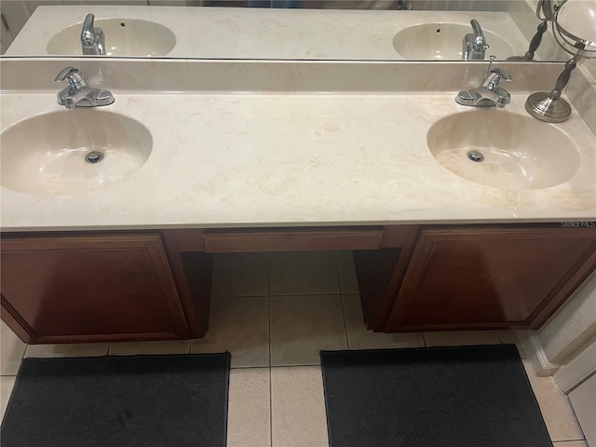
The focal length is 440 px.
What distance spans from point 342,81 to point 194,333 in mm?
933

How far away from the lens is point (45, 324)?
1.32 m

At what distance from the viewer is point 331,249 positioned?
1143 mm

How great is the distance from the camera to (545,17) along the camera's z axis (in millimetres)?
1328

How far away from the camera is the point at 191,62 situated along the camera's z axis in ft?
4.12

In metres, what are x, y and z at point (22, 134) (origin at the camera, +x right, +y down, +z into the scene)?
(-0.75, -0.24, 1.20)

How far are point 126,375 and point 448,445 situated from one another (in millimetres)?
1083

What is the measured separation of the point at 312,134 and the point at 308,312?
2.44ft

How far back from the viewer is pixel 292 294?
173 cm

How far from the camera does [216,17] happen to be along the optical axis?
1280mm

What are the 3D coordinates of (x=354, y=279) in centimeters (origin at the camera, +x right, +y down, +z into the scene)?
(23, 23, 178)

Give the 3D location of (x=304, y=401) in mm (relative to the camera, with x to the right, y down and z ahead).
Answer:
(23, 595, 1461)

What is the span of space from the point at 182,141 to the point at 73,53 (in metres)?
0.45

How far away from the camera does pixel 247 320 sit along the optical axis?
1.64 m

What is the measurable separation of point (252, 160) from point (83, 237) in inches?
17.6

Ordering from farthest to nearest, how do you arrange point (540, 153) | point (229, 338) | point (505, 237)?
point (229, 338), point (540, 153), point (505, 237)

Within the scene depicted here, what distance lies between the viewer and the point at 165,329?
139 centimetres

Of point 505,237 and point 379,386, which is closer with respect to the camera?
point 505,237

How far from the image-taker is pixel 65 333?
138cm

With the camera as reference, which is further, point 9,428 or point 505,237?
point 9,428

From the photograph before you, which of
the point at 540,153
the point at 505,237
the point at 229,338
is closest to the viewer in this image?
the point at 505,237

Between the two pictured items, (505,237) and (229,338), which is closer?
(505,237)

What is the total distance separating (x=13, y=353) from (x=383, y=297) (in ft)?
4.22
